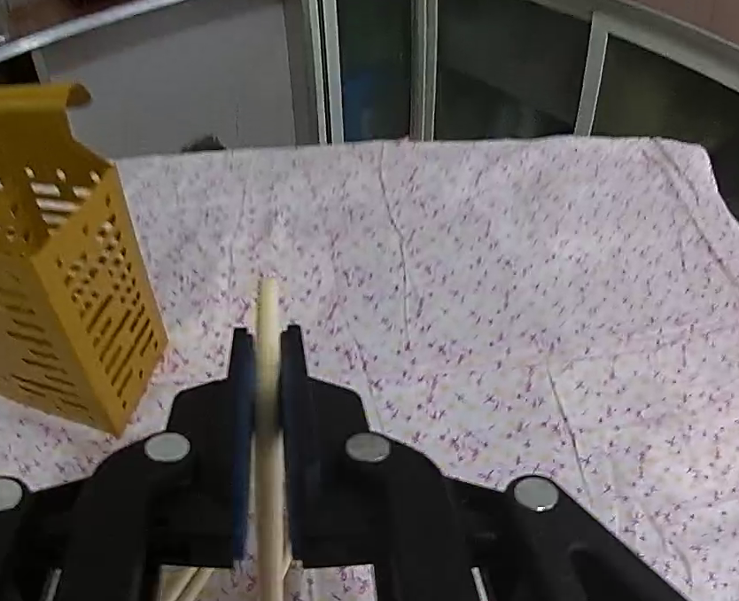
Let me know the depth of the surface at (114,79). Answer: around 36.8 in
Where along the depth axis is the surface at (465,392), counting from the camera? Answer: around 11.9 in
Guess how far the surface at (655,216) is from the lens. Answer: around 15.9 in
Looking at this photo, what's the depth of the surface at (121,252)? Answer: around 10.1 in
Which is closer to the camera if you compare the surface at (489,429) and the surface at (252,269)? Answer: the surface at (489,429)
